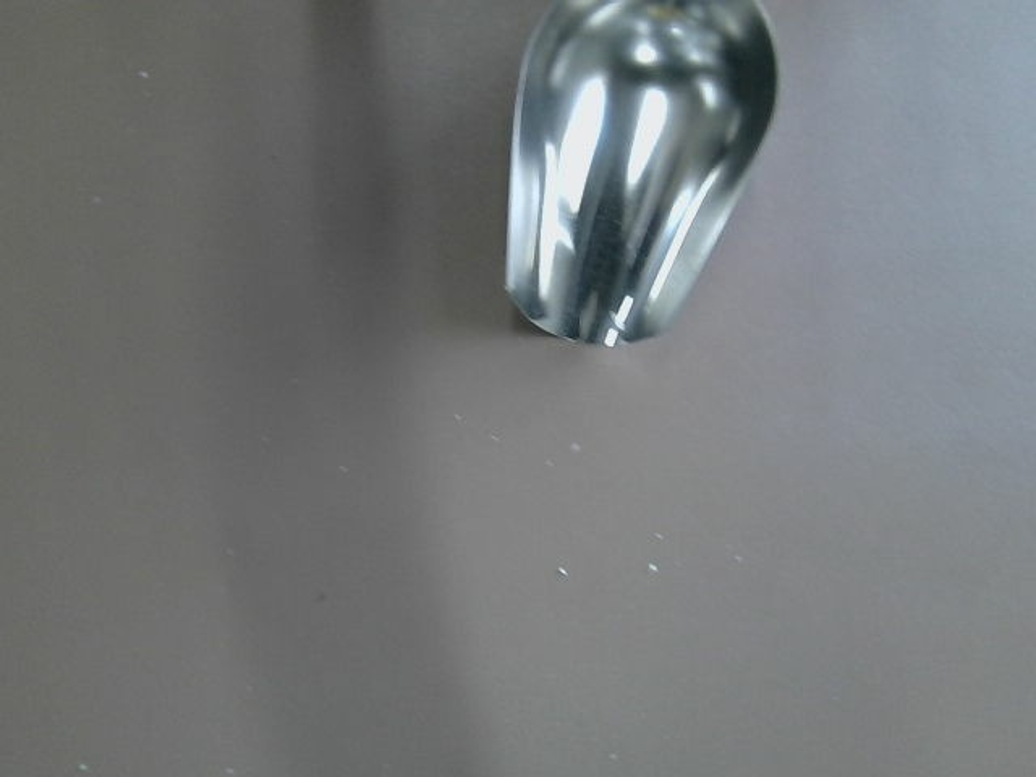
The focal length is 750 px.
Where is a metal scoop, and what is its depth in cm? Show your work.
Pixel: (645, 96)
Opposite edges: (511, 163), (744, 176)
Size in pixels = √((744 - 511)² + (176 - 163)²) = 233 px
Actual size ≈ 9.1 cm
Depth = focal length · actual size / size in pixels = 750 · 9.1 / 233 = 29.3 cm
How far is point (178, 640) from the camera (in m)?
0.329
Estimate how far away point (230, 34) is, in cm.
31.9
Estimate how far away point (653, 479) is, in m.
0.329
